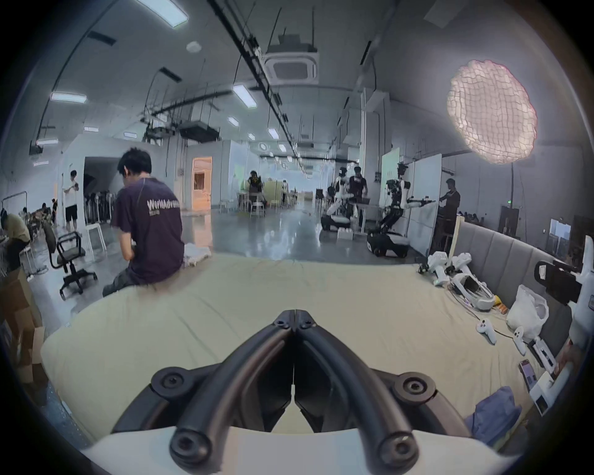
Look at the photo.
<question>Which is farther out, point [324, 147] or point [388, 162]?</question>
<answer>point [324, 147]</answer>
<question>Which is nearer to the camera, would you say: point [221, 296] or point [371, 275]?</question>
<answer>point [221, 296]</answer>
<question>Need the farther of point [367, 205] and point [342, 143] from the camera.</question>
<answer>point [342, 143]</answer>
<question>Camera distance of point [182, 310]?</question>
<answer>0.50 m</answer>
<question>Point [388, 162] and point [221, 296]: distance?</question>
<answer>4.39 m</answer>
